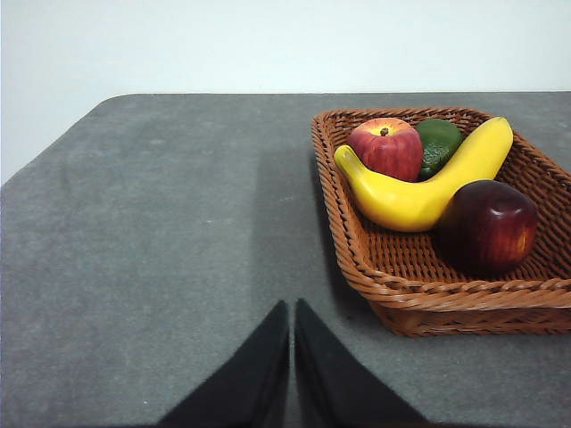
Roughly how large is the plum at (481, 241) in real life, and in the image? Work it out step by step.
Actual size ≈ 6.6 cm
Endpoints: (463, 271), (514, 188)
Size in the image = sqrt((514 - 463)^2 + (271 - 188)^2) = 97 px
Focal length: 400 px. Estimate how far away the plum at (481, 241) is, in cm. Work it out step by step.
Depth = focal length * actual size / size in the image = 400 * 6.6 / 97 = 27.2 cm
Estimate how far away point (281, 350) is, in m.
0.097
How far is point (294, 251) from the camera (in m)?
0.331
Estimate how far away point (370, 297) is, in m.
0.210
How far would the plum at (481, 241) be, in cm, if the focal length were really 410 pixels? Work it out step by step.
Depth = focal length * actual size / size in the image = 410 * 6.6 / 97 = 27.9 cm
